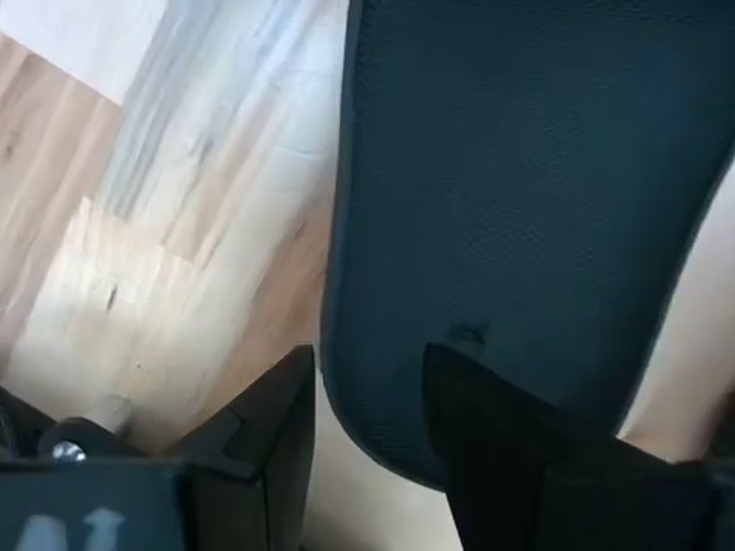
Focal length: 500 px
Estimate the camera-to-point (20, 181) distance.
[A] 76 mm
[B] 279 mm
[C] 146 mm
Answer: C
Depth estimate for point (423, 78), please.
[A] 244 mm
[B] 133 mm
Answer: B
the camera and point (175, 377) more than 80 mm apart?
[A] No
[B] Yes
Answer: B
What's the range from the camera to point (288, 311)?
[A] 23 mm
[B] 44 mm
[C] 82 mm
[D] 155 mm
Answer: D
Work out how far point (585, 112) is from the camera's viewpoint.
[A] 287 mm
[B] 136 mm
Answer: B
